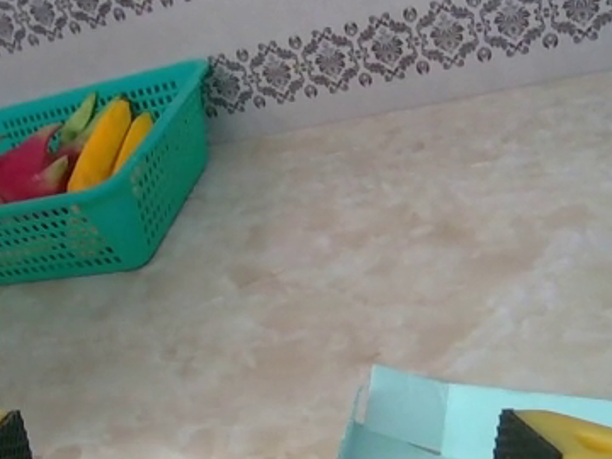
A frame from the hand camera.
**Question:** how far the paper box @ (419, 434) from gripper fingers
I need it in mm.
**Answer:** 283 millimeters.

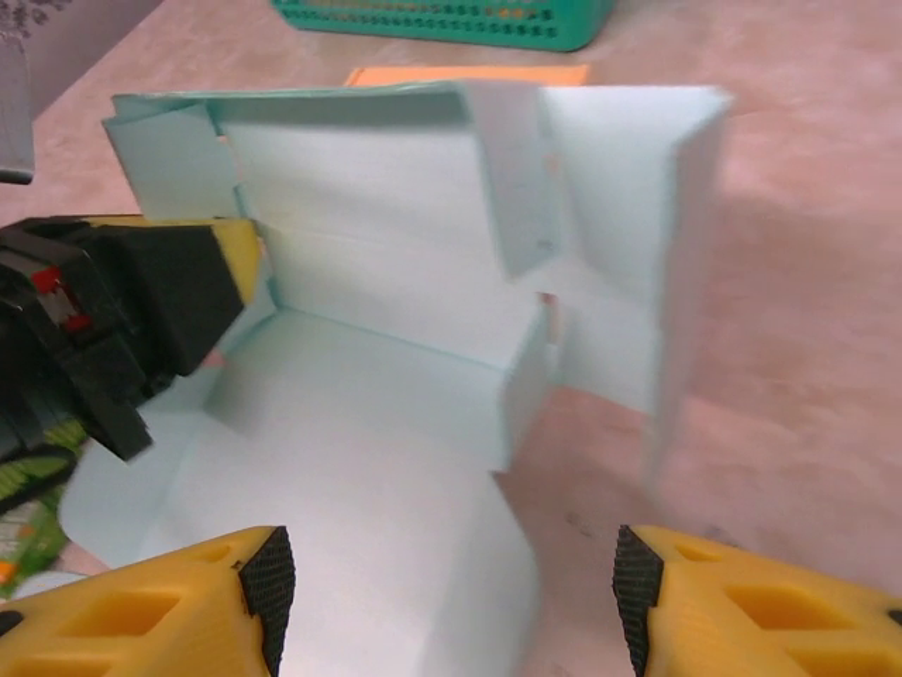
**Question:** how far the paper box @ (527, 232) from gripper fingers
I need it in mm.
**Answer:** 85 millimeters.

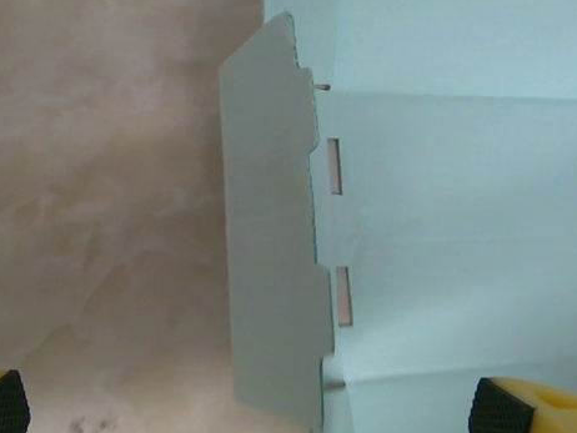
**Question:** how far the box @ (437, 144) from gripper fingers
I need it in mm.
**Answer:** 129 millimeters.

